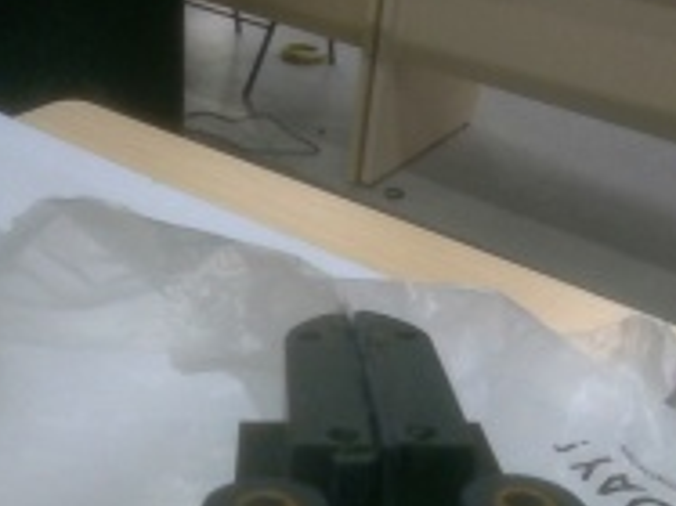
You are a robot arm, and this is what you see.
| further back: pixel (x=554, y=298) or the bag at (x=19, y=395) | Pixel (x=554, y=298) |
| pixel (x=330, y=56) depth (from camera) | 272 centimetres |
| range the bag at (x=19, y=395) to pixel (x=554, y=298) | 33 centimetres |
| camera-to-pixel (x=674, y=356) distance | 35 centimetres |
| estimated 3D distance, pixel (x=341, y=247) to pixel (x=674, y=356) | 24 centimetres |
